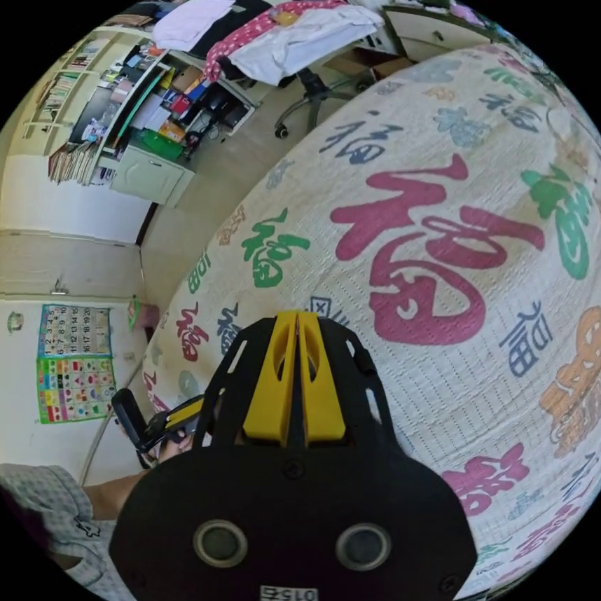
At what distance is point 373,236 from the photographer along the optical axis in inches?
7.69

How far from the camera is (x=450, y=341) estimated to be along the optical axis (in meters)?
0.146

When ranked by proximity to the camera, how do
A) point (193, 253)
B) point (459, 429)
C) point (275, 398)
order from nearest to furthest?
point (275, 398) → point (459, 429) → point (193, 253)

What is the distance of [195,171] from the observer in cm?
133.2

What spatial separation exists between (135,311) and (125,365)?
1.445ft

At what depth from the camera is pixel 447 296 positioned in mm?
153

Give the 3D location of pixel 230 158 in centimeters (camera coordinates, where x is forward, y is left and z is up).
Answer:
(110.8, 46.3, 97.4)

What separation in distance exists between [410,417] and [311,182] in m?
0.304

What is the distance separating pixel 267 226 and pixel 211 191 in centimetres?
125.2

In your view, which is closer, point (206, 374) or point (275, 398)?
point (275, 398)

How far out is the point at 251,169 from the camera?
994 mm

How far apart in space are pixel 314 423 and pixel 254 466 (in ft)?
0.082

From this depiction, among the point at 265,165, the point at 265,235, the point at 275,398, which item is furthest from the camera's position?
the point at 265,165

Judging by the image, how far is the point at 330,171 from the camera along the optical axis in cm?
23.1

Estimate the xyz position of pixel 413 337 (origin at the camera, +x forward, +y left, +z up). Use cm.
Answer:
(16.4, -10.5, -3.3)

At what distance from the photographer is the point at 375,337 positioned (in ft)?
0.605

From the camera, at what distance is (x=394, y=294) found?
0.179m

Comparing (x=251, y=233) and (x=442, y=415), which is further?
(x=251, y=233)

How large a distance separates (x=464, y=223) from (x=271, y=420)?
8.98 inches

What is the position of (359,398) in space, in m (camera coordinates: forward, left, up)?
(0.066, -0.022, -0.036)

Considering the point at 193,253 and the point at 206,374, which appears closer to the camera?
the point at 206,374

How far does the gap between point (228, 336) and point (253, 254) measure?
13.2 centimetres

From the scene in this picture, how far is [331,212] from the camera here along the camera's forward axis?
22.3cm
